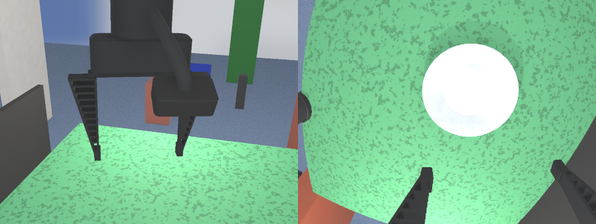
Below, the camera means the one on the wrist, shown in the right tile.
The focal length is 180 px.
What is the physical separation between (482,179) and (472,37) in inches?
15.09

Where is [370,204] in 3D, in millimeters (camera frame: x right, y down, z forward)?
(-288, 334, 580)

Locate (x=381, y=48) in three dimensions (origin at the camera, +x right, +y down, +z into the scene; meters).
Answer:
(-0.148, -0.142, 0.381)

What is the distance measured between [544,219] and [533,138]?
0.46m

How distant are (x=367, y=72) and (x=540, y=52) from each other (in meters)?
0.40

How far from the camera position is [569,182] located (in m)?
0.11

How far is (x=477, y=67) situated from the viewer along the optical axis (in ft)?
1.26

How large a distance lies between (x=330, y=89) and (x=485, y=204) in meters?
0.58

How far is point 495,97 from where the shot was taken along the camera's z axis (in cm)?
40.9

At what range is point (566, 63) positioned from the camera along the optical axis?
37.1 cm

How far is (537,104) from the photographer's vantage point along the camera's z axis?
1.358 ft

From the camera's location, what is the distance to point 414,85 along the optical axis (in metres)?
0.41

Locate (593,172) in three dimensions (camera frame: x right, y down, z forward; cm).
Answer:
(50.0, 20.9, 46.8)

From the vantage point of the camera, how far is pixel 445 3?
1.115 ft

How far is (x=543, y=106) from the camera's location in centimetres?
41.6

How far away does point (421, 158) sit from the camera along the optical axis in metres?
0.48
